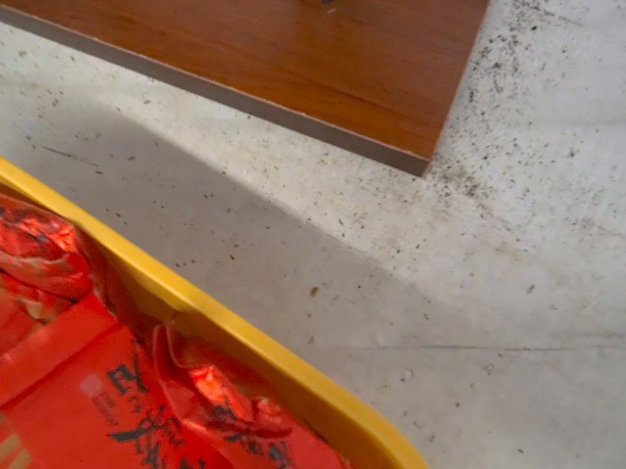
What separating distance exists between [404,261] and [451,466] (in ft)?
0.264

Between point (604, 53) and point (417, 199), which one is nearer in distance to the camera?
point (417, 199)

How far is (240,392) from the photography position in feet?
0.455

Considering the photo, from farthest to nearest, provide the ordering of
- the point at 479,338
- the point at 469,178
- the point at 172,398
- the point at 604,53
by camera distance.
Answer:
the point at 604,53 → the point at 469,178 → the point at 479,338 → the point at 172,398

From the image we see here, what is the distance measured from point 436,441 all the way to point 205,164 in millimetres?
154

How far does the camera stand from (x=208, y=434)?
13.2 centimetres

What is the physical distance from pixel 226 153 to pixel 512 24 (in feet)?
0.506

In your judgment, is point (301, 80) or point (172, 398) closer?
point (172, 398)

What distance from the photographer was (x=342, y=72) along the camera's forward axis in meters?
0.234

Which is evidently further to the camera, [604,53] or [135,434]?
[604,53]

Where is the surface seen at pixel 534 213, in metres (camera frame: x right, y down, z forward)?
(0.096, -0.008, 0.234)

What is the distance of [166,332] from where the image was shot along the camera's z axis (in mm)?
149

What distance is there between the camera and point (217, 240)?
22.3 centimetres

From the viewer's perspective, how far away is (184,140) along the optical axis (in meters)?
0.238

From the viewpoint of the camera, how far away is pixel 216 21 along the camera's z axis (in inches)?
9.48

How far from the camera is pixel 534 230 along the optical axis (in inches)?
9.14

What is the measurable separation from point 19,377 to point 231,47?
0.167 m

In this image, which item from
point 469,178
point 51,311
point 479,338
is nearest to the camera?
point 51,311

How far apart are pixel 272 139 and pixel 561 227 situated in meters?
0.134

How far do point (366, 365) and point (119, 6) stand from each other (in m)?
0.203

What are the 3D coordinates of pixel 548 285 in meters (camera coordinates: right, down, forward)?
(0.098, 0.021, 0.225)

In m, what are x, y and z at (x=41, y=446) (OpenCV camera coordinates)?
(-0.080, 0.058, 0.130)

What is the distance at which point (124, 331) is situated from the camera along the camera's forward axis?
0.155m
